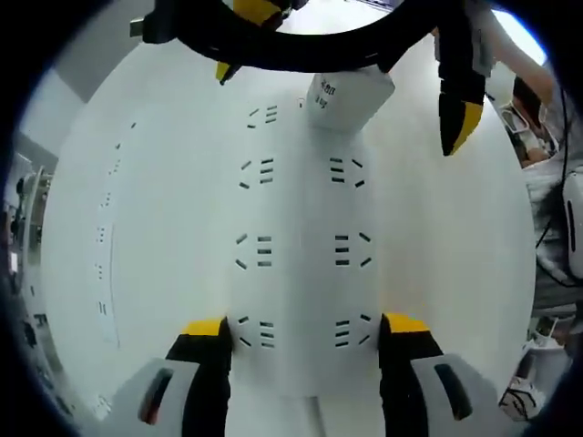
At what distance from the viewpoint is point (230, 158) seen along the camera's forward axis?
0.429ft

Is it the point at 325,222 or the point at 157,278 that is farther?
the point at 157,278

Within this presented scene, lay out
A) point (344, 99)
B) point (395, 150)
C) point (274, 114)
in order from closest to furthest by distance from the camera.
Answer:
point (344, 99) < point (274, 114) < point (395, 150)

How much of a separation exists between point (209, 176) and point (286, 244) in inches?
3.40

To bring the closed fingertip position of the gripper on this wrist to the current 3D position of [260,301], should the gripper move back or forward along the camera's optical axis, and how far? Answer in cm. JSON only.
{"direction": "back", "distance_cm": 3.6}

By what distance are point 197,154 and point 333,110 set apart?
114 mm

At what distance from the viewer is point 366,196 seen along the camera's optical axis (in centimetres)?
10.1

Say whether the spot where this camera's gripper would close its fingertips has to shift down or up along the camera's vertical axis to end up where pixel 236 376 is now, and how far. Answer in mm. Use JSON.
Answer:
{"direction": "down", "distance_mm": 39}

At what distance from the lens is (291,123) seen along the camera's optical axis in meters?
0.101

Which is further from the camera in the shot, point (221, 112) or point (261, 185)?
point (221, 112)

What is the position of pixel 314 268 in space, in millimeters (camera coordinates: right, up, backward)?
(7, -18, -89)

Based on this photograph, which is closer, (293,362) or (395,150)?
(293,362)

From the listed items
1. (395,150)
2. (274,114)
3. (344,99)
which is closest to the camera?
(344,99)

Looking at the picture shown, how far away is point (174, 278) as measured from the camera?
0.388ft

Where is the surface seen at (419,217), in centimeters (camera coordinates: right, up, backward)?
(8.9, 0.9, -12.5)

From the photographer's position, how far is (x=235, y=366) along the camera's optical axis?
8.8 cm

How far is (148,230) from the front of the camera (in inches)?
4.92

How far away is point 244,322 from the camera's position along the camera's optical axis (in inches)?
3.50

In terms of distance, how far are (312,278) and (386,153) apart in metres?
0.114

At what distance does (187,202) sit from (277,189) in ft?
0.265

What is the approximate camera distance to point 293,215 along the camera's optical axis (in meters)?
0.092

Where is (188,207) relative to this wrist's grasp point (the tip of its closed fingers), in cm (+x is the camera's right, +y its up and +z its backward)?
(-8.1, 6.7, -0.2)

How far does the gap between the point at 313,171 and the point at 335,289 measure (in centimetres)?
6.0

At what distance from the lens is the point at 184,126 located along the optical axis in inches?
5.57

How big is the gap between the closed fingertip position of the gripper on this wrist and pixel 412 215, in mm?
105

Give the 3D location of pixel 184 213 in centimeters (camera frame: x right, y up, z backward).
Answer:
(-8.7, 1.2, -12.6)

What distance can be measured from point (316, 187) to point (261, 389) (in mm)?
120
